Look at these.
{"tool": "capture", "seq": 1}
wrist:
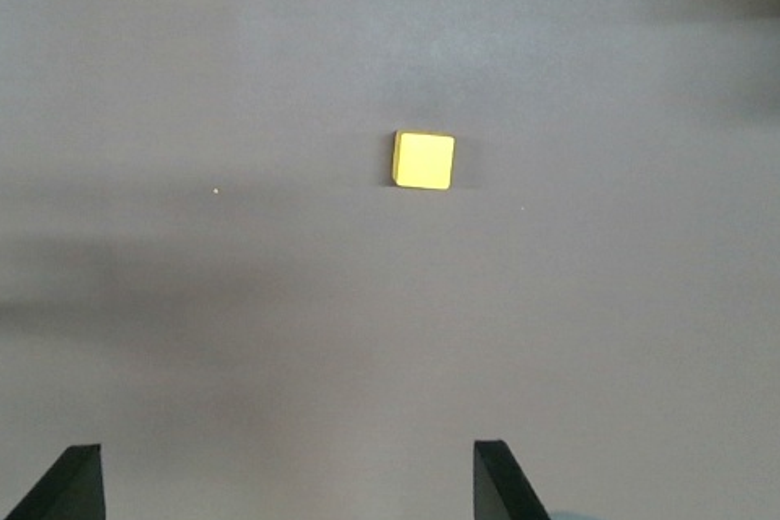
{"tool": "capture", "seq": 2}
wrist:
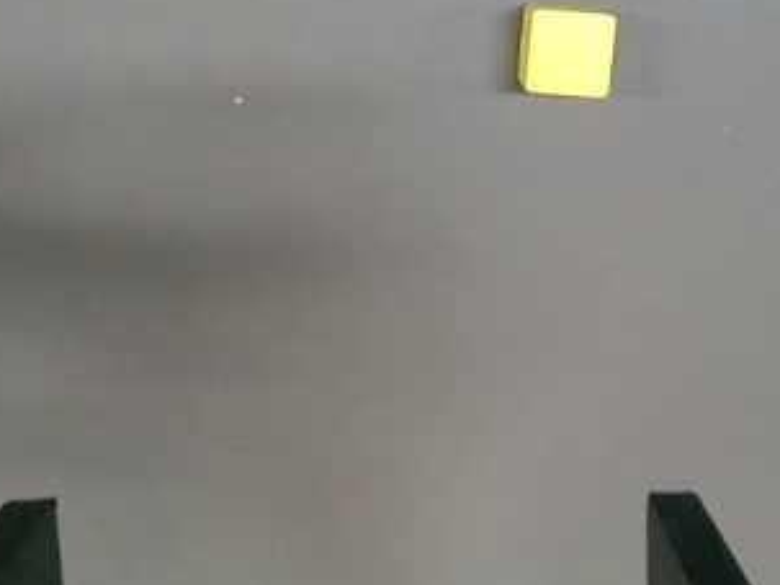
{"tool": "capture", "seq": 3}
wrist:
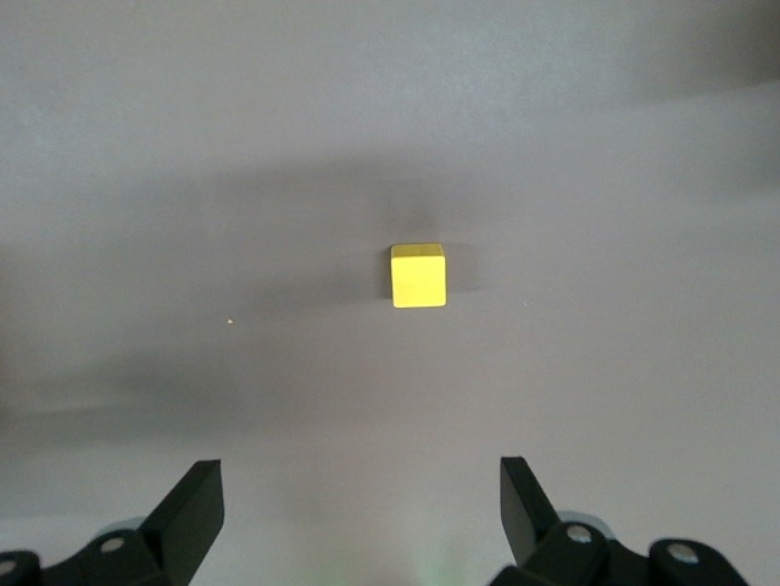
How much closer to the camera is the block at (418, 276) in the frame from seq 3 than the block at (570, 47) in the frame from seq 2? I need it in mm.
148 mm.
